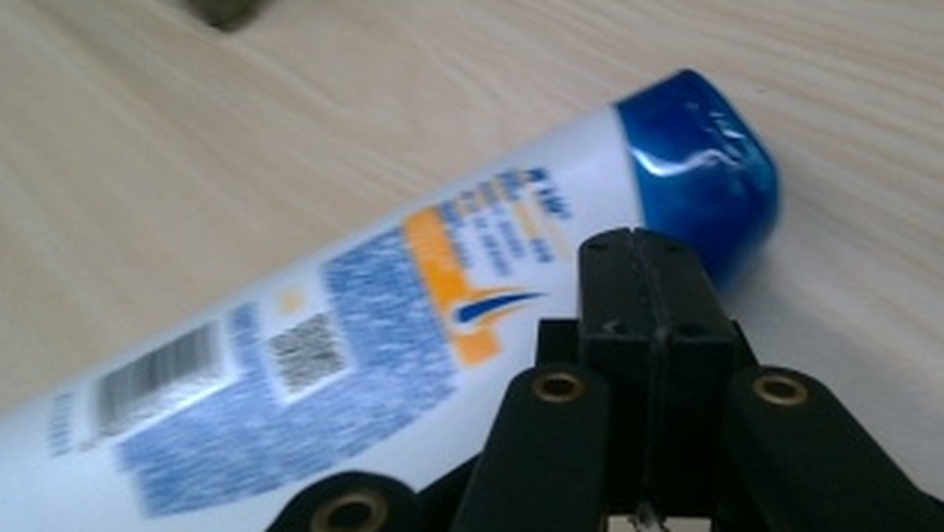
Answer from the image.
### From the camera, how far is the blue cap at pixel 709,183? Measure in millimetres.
~128 millimetres.

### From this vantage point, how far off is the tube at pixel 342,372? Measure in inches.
~4.7 inches.

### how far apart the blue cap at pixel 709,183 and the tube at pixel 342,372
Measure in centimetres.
~7.9 centimetres.

